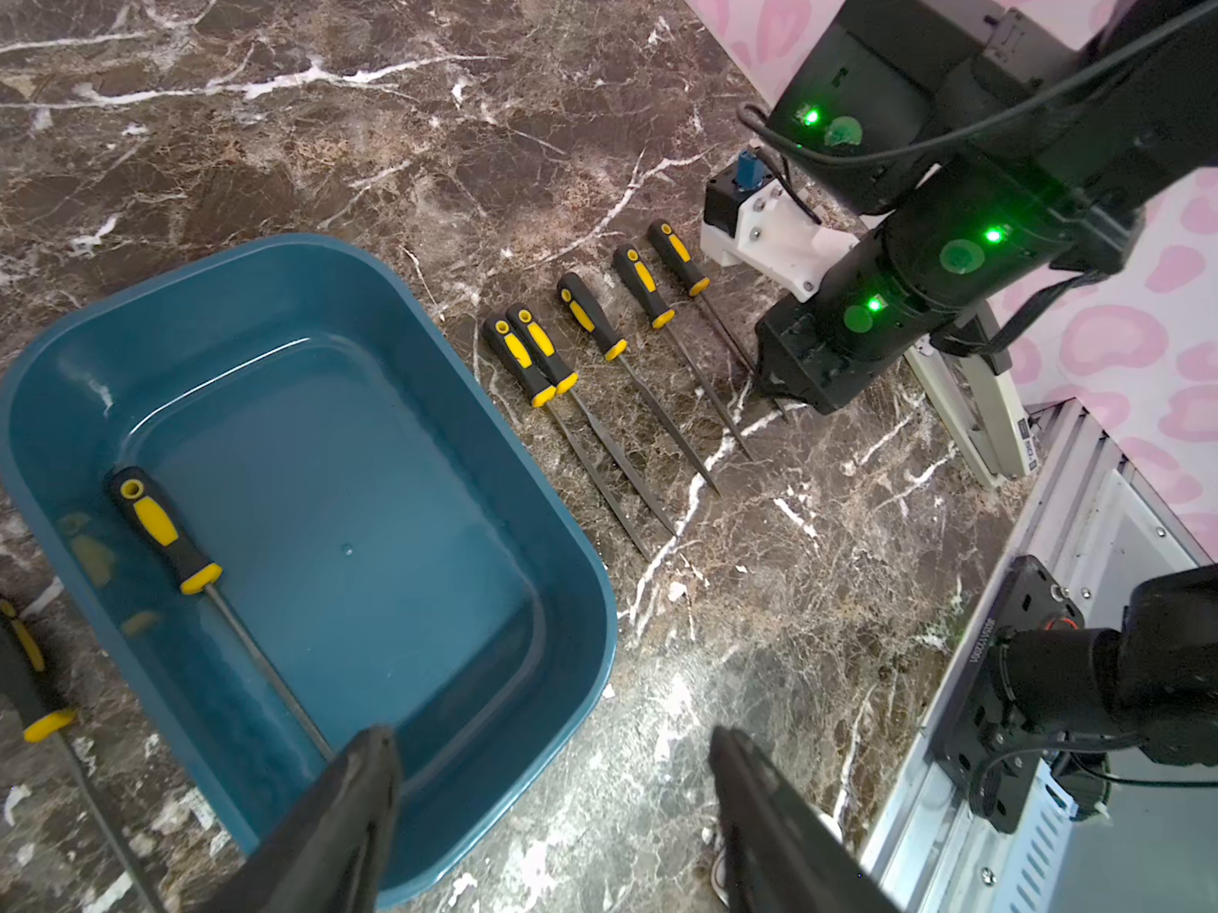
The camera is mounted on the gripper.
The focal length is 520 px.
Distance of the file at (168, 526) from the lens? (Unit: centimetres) ~23.4 centimetres
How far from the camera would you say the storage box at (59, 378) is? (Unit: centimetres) ~20.5 centimetres
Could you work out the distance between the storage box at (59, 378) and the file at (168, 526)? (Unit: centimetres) ~6.8 centimetres
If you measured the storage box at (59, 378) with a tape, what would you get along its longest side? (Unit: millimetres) ~247 millimetres
